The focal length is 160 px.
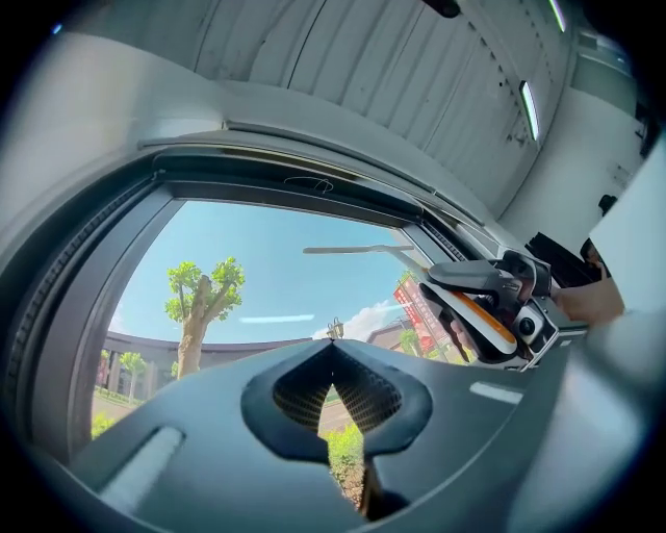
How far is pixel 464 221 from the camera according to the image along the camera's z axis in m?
0.58

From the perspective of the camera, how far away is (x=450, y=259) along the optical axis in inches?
15.58

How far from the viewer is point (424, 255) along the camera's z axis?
47.9cm

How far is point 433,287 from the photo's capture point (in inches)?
5.65

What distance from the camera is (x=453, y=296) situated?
129 mm

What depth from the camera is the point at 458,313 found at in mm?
125

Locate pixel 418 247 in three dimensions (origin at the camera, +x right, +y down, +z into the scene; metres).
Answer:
(0.295, -0.053, 0.497)

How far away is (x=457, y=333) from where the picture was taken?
129 millimetres

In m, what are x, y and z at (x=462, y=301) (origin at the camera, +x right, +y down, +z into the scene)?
(0.123, 0.037, 0.122)

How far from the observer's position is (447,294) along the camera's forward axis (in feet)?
0.43

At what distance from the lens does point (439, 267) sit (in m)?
0.14
